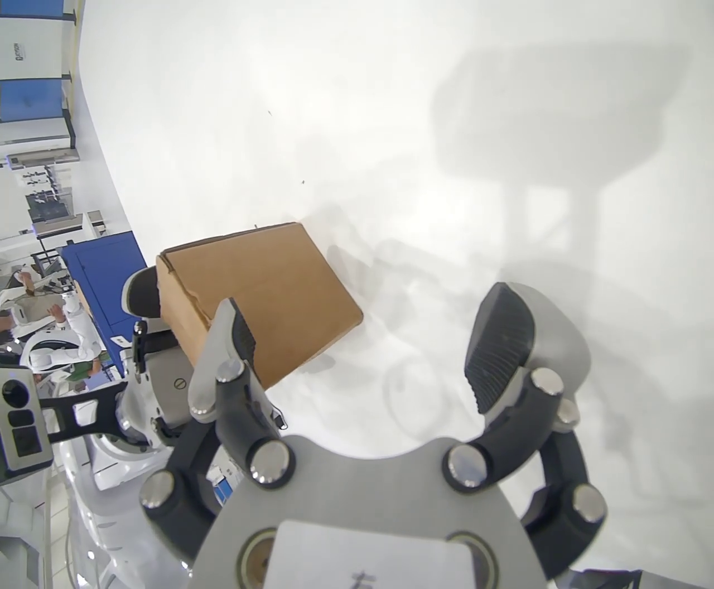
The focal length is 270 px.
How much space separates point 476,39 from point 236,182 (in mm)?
184

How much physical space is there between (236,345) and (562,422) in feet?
0.349

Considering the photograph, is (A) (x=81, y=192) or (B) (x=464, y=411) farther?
(A) (x=81, y=192)

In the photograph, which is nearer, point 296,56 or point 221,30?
point 296,56

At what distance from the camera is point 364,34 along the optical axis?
0.358ft

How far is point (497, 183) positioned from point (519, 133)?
17 mm

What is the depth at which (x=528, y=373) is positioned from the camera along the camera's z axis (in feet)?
0.251

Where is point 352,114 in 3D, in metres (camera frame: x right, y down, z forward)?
(-0.007, -0.081, 0.126)

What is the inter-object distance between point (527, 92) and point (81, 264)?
132.8cm

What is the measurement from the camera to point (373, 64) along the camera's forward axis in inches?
4.39

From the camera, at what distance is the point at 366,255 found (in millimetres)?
150

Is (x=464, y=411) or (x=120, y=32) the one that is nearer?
(x=464, y=411)

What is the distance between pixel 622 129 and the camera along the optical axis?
74mm

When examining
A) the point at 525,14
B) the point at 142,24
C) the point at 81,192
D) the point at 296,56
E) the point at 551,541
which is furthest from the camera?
the point at 81,192

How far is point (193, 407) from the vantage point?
0.245 ft

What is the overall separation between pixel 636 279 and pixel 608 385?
44 mm

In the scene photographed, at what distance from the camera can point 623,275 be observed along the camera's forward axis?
86 mm

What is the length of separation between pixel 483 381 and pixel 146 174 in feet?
1.522

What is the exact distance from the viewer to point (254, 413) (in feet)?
0.237

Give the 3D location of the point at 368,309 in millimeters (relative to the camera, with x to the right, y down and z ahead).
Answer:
(2, 15, 164)

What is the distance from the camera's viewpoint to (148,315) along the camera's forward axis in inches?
6.95

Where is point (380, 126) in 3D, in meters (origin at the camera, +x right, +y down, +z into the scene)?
(0.006, -0.071, 0.119)

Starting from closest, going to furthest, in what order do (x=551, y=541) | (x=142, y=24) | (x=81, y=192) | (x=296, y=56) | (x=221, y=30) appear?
(x=551, y=541) < (x=296, y=56) < (x=221, y=30) < (x=142, y=24) < (x=81, y=192)
